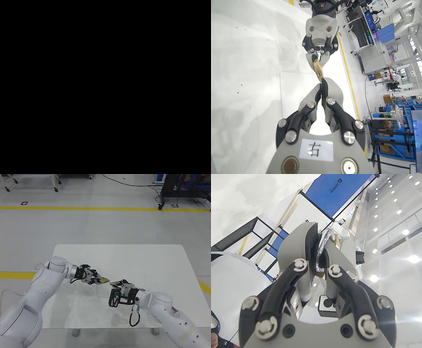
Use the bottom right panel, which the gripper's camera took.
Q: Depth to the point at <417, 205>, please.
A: About 886.5 cm.
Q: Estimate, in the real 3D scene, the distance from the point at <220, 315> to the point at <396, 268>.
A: About 1020.4 cm.
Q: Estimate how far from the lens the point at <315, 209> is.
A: About 369.2 cm.
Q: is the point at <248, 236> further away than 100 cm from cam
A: Yes.
